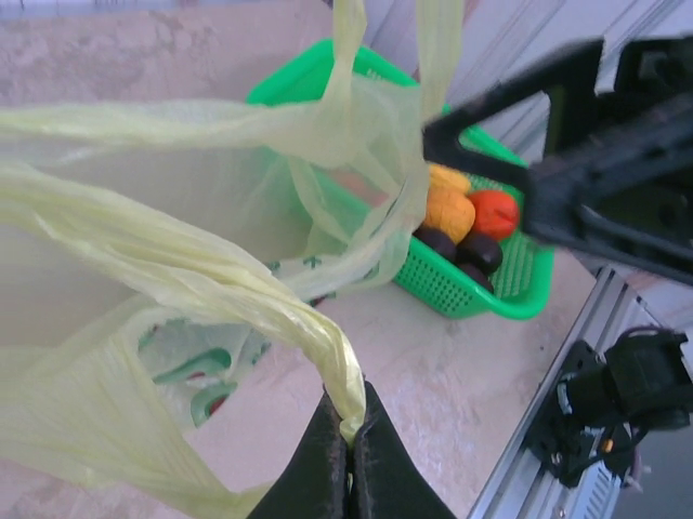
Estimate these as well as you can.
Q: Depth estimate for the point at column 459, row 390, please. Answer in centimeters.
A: About 46.0 centimeters.
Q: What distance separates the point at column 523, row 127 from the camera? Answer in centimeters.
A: About 71.3 centimeters from the camera.
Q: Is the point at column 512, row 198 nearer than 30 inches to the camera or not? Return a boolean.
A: True
